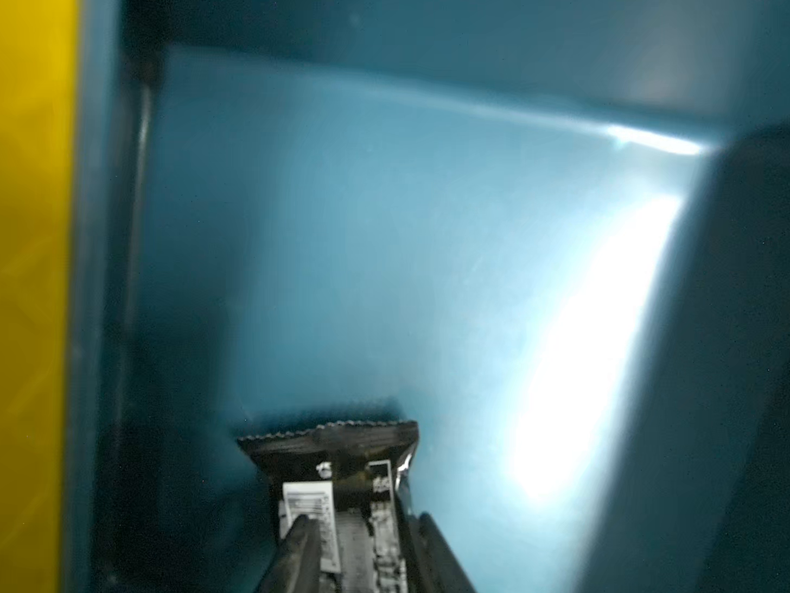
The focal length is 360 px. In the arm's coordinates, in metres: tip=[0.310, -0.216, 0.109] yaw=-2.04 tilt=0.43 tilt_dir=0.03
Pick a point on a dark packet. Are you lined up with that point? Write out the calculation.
Dark packet: pixel (337, 466)
Going straight down, the gripper lands at: (362, 524)
Offset right in the picture ≈ -0.009 m
Offset up in the picture ≈ 0.011 m
Picture right, in the arm's axes = (cos(yaw), sin(yaw)) = (cos(-2.04), sin(-2.04)) = (-0.452, -0.892)
Picture up, in the arm's axes = (-sin(yaw), cos(yaw)) = (0.892, -0.452)
Move = offset right · picture right + offset up · picture up = -0.009 · (-0.452, -0.892) + 0.011 · (0.892, -0.452) = (0.014, 0.003) m
Target = tip + move = (0.310, -0.216) + (0.014, 0.003) = (0.324, -0.213) m
Length of the move = √(0.014² + 0.003²) = 0.014 m
Lined up (within 0.02 m)? 0.014 < 0.02, so yes
